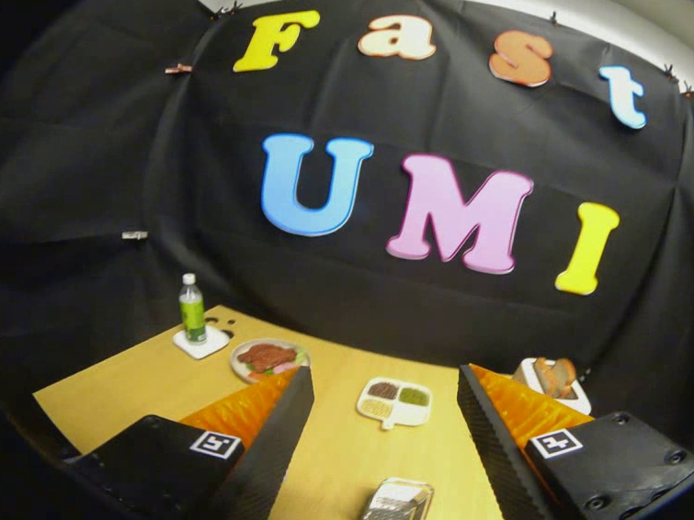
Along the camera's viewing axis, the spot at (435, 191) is 76.4 cm out.
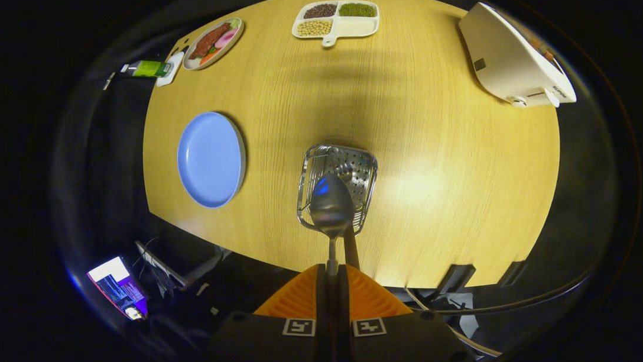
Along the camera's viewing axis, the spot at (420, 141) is 24.6 cm out.
